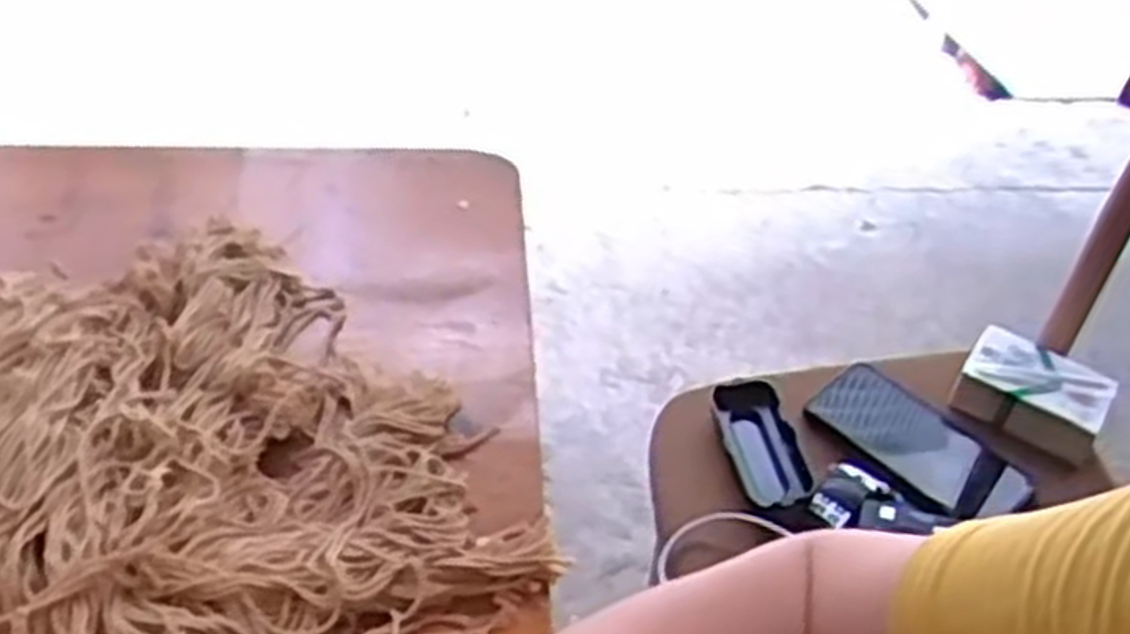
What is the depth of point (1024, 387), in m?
0.921
